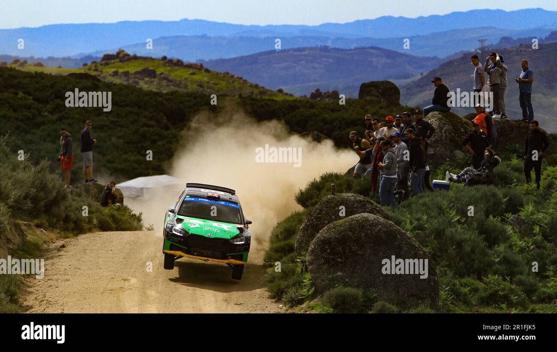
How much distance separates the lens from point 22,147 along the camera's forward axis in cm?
3819

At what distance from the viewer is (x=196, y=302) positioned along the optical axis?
12203mm

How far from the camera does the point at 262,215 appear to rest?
73.3 ft

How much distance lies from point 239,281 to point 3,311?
5557mm

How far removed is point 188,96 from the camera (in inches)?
2287

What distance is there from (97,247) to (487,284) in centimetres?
1055

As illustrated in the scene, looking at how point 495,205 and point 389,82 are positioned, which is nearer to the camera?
point 495,205

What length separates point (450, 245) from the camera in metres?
13.5

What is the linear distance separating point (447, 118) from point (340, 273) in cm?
1332

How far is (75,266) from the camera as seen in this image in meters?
15.0

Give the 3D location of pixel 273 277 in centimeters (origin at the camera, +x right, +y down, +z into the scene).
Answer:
(-13, 237, 1419)

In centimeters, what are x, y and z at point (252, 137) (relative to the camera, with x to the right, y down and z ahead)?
(-181, -263, 4184)

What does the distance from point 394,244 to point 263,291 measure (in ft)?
12.3

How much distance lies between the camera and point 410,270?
11062 millimetres

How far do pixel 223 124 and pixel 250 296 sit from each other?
35119mm

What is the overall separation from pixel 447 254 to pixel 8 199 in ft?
37.3

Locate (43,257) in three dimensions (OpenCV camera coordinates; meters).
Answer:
(-6.03, 2.10, 15.62)

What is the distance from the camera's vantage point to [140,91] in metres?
59.8

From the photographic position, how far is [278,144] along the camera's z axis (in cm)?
3747
